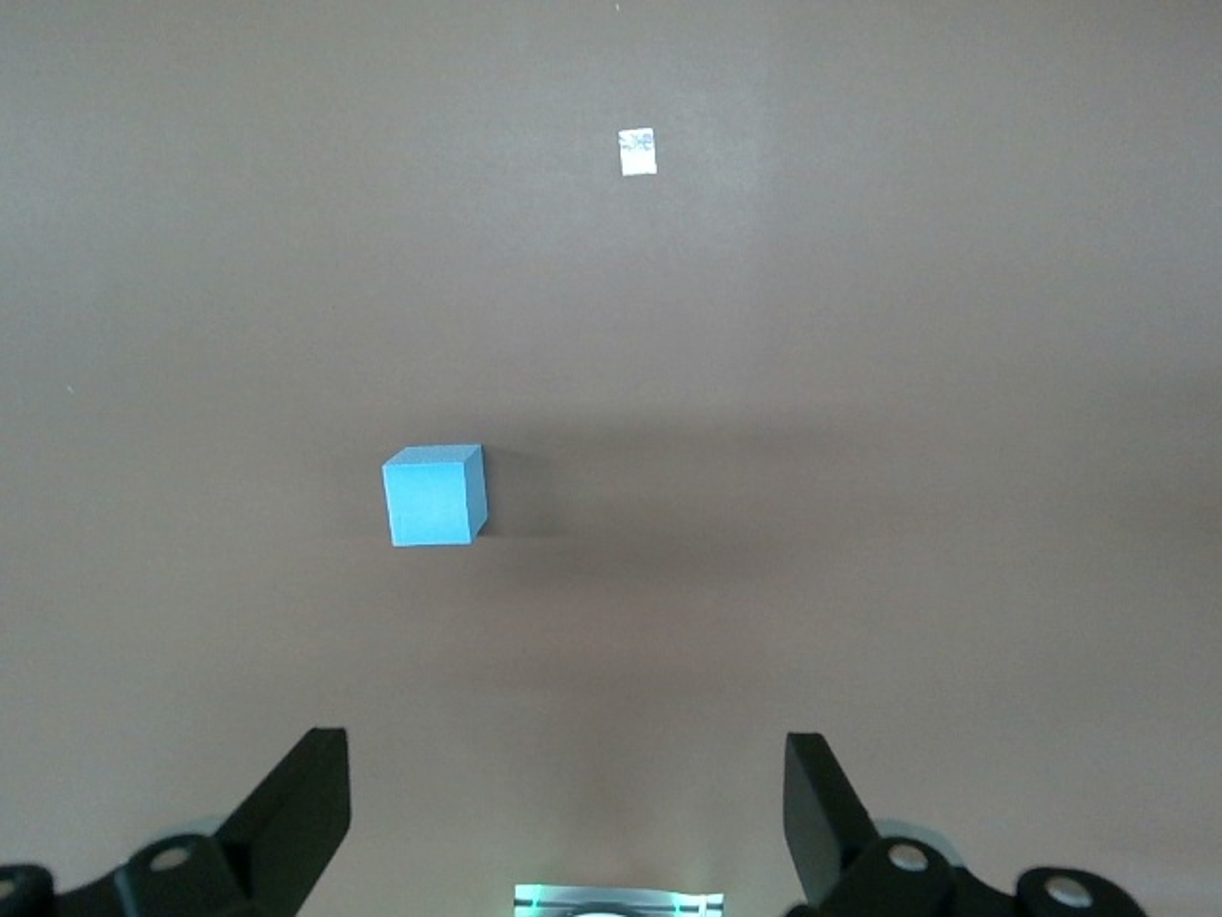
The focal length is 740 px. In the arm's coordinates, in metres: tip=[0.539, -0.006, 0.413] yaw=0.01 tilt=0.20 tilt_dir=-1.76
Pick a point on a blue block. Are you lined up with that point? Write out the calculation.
Blue block: pixel (438, 499)
Going straight down, the gripper lands at: (624, 393)
Error right in the image: about -0.133 m
Error up in the image: about -0.063 m
Image right, in the arm's axes = (cos(yaw), sin(yaw)) = (cos(0.01), sin(0.01)) = (1.000, 0.010)
Image up, in the arm's axes = (-sin(yaw), cos(yaw)) = (-0.010, 1.000)
Move = error right * image right + error up * image up = -0.133 * (1.000, 0.010) + (-0.063) * (-0.010, 1.000) = (-0.132, -0.064) m
New position = tip + move = (0.539, -0.006) + (-0.132, -0.064) = (0.407, -0.070) m
Length of the move = sqrt((-0.132)^2 + (-0.064)^2) = 0.147 m
Lined up (within 0.02 m)? 0.147 >= 0.02, so no
